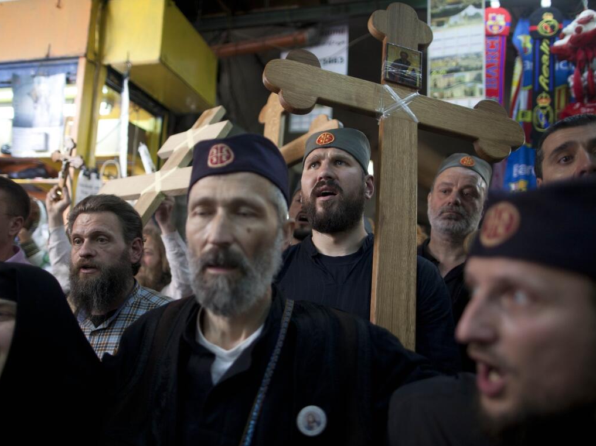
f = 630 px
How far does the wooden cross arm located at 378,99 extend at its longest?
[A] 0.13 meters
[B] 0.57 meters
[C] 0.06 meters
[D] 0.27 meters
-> [B] 0.57 meters
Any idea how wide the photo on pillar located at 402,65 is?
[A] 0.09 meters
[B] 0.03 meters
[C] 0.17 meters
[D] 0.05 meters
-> [A] 0.09 meters
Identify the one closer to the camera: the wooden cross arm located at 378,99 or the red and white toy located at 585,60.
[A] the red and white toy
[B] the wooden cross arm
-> [B] the wooden cross arm
